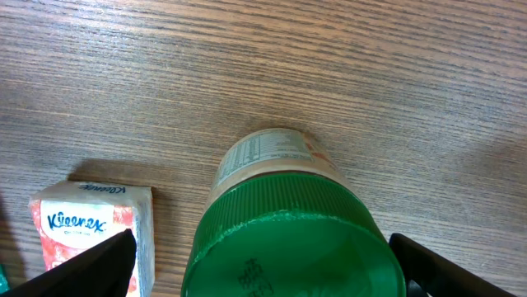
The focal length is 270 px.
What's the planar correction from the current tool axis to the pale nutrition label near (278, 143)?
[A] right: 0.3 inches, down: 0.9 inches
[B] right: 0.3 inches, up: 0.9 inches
[B]
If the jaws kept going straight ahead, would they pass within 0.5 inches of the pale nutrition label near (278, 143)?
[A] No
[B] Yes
[A]
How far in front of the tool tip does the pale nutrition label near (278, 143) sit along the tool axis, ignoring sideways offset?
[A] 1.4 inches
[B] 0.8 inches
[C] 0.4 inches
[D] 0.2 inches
[A]
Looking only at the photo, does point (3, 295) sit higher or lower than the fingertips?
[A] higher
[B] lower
[B]
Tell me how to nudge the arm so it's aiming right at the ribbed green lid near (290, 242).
Right: 0.3 inches, up: 0.7 inches
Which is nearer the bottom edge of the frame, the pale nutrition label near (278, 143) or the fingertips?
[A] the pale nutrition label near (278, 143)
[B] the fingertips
[B]
